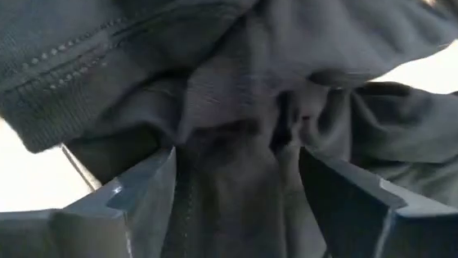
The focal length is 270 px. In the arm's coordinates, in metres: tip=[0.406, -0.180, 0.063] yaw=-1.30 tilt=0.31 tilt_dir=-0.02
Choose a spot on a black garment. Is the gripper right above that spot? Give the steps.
Black garment: pixel (230, 86)
Where the gripper would land: (244, 155)
Error right in the picture ≈ -0.010 m
Error up in the picture ≈ 0.027 m
Picture right, in the arm's axes = (cos(yaw), sin(yaw)) = (cos(-1.30), sin(-1.30)) = (0.267, -0.964)
Picture up, in the arm's axes = (-sin(yaw), cos(yaw)) = (0.964, 0.267)
Move = error right × picture right + error up × picture up = -0.010 × (0.267, -0.964) + 0.027 × (0.964, 0.267) = (0.023, 0.017) m
Target = tip + move = (0.406, -0.180) + (0.023, 0.017) = (0.429, -0.163) m
Distance to move = √(0.023² + 0.017²) = 0.029 m
Lined up (within 0.02 m)? 0.029 ≥ 0.02, so no
